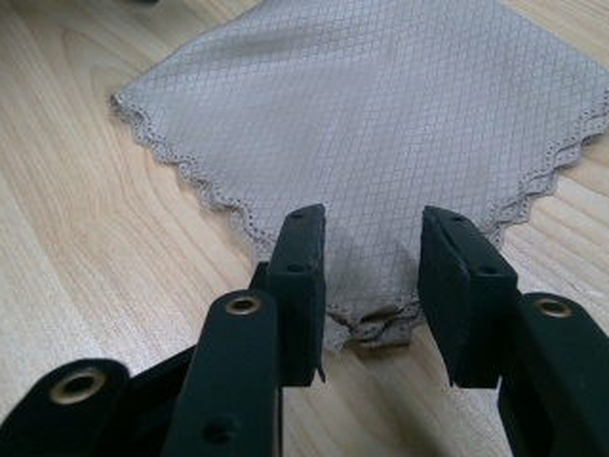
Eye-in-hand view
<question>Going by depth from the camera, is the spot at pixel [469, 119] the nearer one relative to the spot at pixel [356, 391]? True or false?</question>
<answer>False.</answer>
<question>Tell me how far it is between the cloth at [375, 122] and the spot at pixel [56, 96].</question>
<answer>12.1cm.</answer>
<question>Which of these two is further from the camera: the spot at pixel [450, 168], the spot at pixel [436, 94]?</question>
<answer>The spot at pixel [436, 94].</answer>
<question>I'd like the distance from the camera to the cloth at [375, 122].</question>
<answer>12.9cm.</answer>
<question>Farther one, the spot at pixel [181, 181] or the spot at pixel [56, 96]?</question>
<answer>The spot at pixel [56, 96].</answer>
